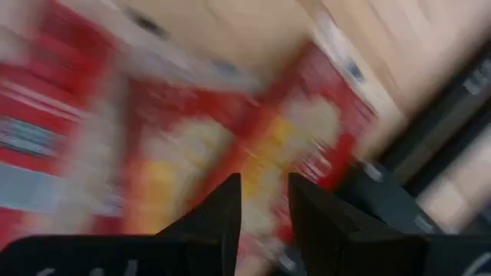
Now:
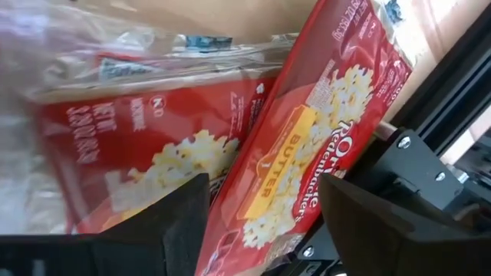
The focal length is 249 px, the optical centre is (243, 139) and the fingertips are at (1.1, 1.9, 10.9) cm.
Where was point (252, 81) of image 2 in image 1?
[247, 96]
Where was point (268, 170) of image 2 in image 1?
[254, 161]
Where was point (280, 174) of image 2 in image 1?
[264, 168]
